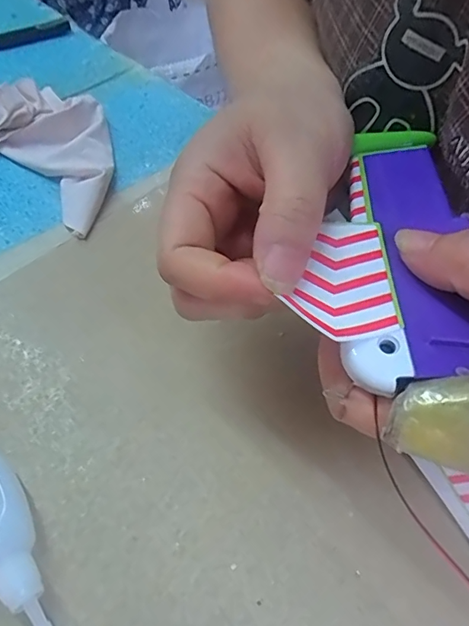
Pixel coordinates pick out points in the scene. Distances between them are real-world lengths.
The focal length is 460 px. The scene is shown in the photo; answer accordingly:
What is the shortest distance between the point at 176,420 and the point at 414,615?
0.12 m

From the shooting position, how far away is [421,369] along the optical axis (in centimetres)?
14.8

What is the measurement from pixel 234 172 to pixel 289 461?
0.13m

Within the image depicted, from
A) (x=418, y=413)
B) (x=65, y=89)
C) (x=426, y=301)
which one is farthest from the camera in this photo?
(x=65, y=89)

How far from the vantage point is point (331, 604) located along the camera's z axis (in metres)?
0.18

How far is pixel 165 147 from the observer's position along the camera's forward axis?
0.35 m

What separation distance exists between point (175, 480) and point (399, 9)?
0.21m

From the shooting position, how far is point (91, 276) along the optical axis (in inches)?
10.58

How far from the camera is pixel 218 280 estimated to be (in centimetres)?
16.0

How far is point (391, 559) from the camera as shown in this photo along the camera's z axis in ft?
0.65

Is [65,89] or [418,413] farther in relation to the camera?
[65,89]

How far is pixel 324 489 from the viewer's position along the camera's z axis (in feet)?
0.69

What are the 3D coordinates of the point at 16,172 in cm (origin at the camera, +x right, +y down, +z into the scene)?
(-15.7, -10.1, 31.9)

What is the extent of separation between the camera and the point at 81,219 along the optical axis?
11.42 inches

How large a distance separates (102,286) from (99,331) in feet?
0.10

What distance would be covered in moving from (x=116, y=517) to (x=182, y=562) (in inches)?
1.32

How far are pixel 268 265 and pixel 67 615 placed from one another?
0.15 m

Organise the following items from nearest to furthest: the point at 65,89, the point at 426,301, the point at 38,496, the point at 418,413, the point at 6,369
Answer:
the point at 418,413, the point at 426,301, the point at 38,496, the point at 6,369, the point at 65,89

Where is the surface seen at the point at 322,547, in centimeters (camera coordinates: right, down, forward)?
(3.7, 10.0, 19.6)

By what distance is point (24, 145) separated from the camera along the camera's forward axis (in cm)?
32.9

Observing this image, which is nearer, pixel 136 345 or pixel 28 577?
pixel 28 577

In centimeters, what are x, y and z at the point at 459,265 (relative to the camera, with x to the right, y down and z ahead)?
(7.0, -1.5, 14.8)

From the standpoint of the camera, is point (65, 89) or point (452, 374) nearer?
point (452, 374)
